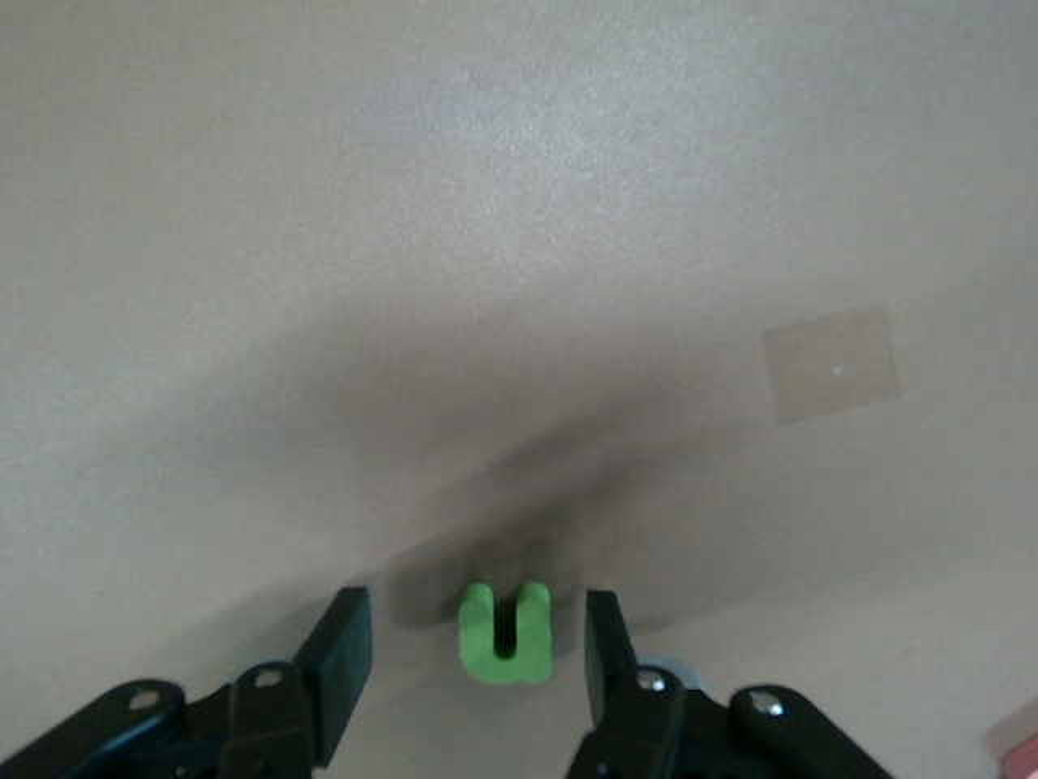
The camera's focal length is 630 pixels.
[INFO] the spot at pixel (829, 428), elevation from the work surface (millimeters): 0
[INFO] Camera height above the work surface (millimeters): 152
